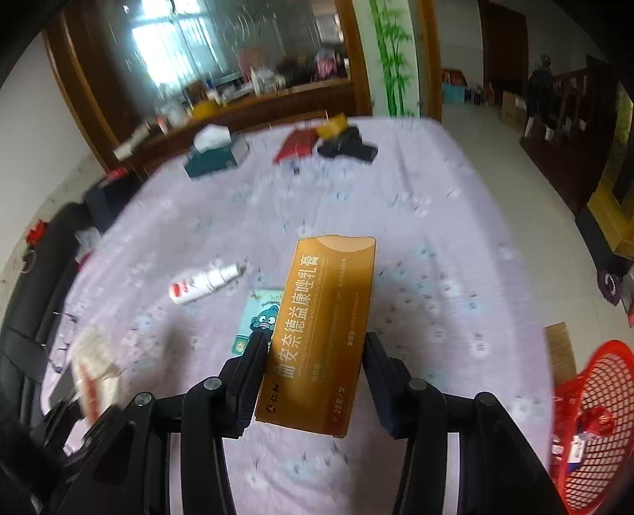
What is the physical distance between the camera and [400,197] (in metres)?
0.320

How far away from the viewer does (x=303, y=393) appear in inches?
3.84

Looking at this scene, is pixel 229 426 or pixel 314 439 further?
pixel 314 439

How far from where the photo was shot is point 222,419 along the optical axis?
63 millimetres

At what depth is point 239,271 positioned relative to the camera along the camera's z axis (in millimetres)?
290

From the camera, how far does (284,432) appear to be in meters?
0.179

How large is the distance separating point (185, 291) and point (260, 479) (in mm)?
226

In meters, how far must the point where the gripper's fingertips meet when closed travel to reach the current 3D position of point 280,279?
0.159

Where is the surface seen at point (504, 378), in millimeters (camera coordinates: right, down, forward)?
(173, 94, 153)

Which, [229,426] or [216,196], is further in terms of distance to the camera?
[216,196]

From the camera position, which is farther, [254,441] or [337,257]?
[254,441]

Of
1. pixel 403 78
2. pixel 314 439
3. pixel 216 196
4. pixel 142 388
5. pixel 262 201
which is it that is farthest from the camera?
pixel 403 78

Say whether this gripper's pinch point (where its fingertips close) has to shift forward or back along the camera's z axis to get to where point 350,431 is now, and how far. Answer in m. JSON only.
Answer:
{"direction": "forward", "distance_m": 0.040}

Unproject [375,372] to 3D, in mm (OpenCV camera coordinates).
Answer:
(25, 39, 89)

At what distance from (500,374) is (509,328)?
0.161 ft

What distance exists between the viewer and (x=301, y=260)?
0.124 m

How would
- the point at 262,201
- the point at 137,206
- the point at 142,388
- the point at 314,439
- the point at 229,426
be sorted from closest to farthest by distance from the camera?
1. the point at 229,426
2. the point at 314,439
3. the point at 142,388
4. the point at 262,201
5. the point at 137,206

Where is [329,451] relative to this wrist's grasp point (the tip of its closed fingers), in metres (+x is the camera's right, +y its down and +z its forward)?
(0.013, 0.111, 0.033)

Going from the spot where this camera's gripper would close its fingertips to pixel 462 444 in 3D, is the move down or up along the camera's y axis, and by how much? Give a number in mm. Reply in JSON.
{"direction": "down", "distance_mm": 19}

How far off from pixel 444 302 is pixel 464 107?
3815 mm

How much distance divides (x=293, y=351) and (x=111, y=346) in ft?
1.197

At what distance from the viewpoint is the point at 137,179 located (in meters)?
1.014

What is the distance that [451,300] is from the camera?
21.6 centimetres

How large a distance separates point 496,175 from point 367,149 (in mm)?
1791

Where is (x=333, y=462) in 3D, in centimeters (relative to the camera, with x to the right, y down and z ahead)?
(1.7, 15.5, 15.5)

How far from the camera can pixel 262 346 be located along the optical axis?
10.3cm

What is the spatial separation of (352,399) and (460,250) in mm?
231
